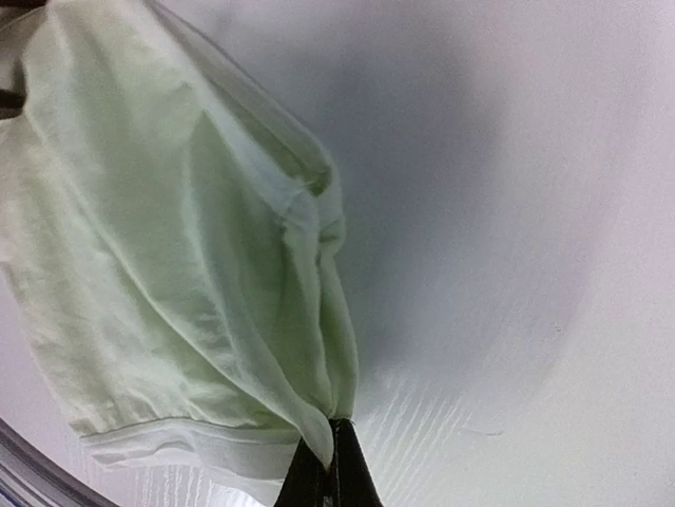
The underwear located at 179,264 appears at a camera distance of 4.2 inches.
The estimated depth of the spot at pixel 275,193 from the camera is 4.1 inches.
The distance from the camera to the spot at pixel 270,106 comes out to 4.0 inches.
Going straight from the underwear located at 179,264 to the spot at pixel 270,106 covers 2.2 inches.
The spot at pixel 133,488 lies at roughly 5.8 inches from the camera.
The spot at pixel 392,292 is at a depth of 4.4 inches.
